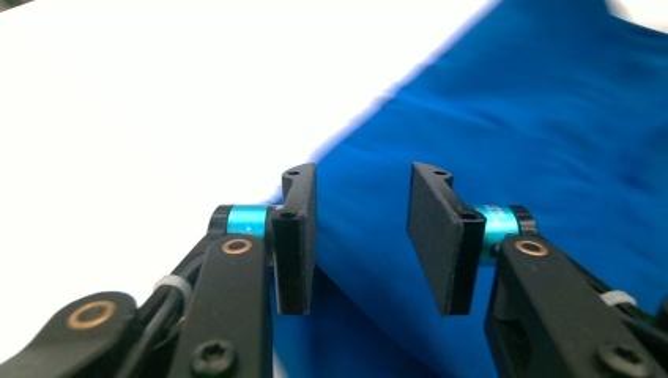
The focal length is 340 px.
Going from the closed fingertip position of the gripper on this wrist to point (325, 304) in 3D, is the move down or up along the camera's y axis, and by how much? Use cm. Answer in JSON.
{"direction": "down", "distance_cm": 4.5}

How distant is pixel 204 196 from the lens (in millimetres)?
175

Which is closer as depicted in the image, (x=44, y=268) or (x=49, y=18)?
(x=44, y=268)

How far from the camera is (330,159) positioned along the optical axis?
0.185m

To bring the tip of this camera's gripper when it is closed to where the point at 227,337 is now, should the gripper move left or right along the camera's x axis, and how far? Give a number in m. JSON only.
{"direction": "left", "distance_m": 0.025}

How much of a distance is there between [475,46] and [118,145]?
0.782 feet

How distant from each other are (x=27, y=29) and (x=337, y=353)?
370 mm

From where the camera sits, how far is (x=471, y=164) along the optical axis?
185 mm

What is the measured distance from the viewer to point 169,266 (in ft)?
0.498

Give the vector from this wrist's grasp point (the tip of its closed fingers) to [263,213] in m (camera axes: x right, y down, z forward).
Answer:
(-0.027, 0.004, -0.028)

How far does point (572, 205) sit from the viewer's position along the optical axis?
16.9cm

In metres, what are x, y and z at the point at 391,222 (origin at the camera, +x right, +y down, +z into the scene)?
(0.027, 0.016, 0.163)

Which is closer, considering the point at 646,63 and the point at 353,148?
the point at 353,148

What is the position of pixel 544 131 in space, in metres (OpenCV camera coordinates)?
(0.122, -0.033, 0.197)

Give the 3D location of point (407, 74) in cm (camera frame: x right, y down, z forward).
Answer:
(5.0, -7.8, 23.2)

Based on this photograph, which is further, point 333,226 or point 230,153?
point 230,153

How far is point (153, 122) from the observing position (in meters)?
0.212

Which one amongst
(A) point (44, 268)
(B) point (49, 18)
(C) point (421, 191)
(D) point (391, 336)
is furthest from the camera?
(B) point (49, 18)

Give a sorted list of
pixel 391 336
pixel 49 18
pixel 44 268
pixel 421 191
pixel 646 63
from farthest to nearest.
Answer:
pixel 49 18 → pixel 646 63 → pixel 44 268 → pixel 391 336 → pixel 421 191

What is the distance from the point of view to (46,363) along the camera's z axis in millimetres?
46

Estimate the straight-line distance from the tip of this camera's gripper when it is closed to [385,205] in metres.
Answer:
0.058

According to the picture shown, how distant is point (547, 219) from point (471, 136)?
60 mm

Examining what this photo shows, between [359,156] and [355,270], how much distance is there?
64mm

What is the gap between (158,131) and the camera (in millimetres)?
207

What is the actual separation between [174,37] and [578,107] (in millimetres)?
295

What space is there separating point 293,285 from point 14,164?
210 millimetres

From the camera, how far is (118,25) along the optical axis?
29.0 centimetres
